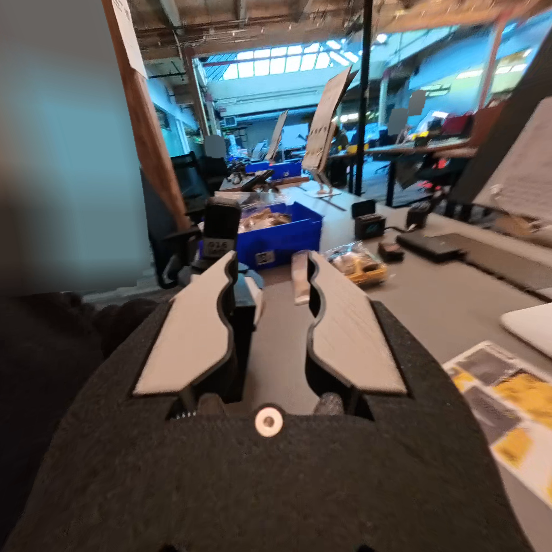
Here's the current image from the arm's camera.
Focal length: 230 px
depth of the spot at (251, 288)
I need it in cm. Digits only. 24.6
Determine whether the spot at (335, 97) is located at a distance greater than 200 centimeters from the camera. No.
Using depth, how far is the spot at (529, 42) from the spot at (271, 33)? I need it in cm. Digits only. 496.0
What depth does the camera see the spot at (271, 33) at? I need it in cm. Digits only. 477.2
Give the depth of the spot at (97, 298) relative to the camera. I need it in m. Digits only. 2.072
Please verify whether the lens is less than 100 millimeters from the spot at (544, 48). No.
